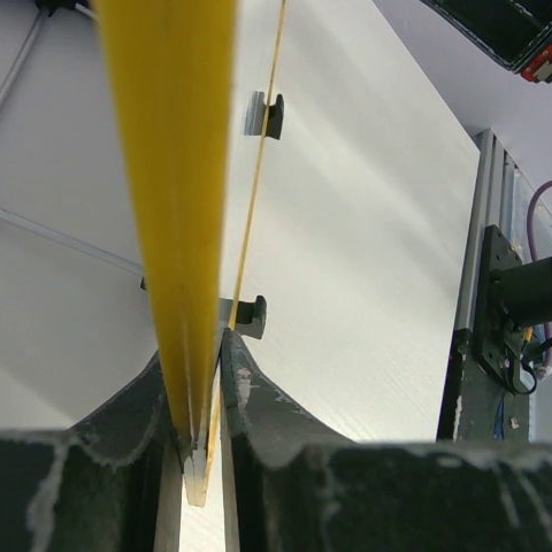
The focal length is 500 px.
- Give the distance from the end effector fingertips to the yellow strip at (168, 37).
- 0.12 m.
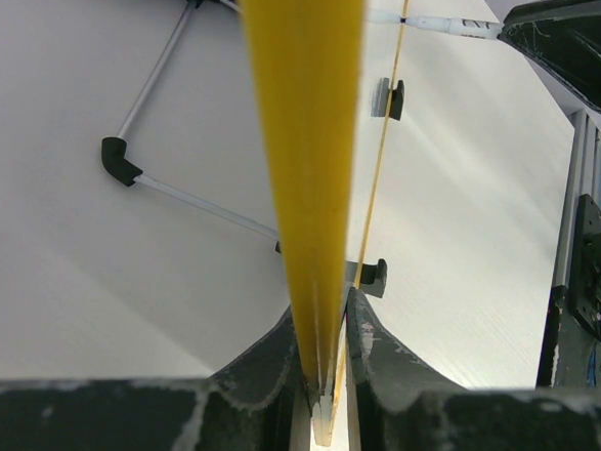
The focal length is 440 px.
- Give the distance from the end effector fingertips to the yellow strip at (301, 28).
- 0.12 m.
